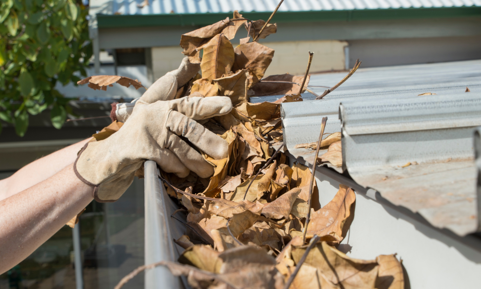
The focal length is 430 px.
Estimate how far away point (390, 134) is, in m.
0.389
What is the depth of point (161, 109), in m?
0.572
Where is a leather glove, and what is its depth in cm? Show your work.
Pixel: (154, 144)
Edges: (78, 175), (231, 109)
Apparent size = sqrt((231 - 78)**2 + (175 - 109)**2) = 167 px
Physical size ~ 22.3 cm
Distance from the camera = focal length * physical size / apparent size = 430 * 22.3 / 167 = 57.4 cm
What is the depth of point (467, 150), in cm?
39.3
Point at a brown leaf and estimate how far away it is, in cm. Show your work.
Pixel: (109, 82)
Edges: (77, 81), (141, 83)
Apparent size = sqrt((141 - 77)**2 + (83 - 81)**2) = 64 px
Physical size ~ 10.2 cm
Distance from the camera = focal length * physical size / apparent size = 430 * 10.2 / 64 = 68.5 cm
